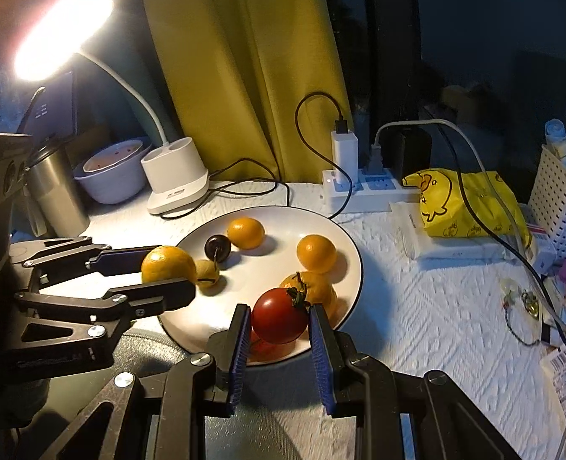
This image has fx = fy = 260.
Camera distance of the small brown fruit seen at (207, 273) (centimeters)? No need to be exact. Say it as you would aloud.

Twenty-two centimetres

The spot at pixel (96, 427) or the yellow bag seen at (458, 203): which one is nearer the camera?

The spot at pixel (96, 427)

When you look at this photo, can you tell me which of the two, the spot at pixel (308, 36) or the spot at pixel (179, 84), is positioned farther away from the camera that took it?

The spot at pixel (179, 84)

